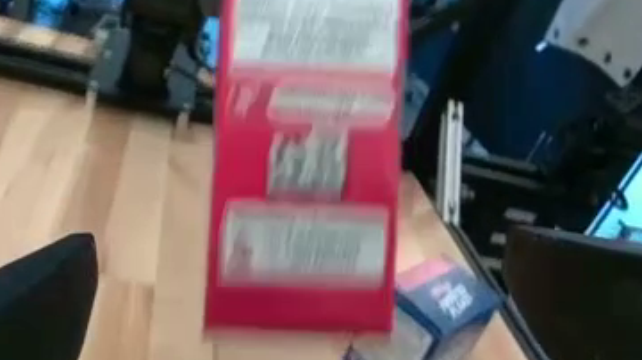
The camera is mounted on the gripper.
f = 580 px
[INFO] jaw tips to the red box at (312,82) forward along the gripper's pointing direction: 0.03 metres
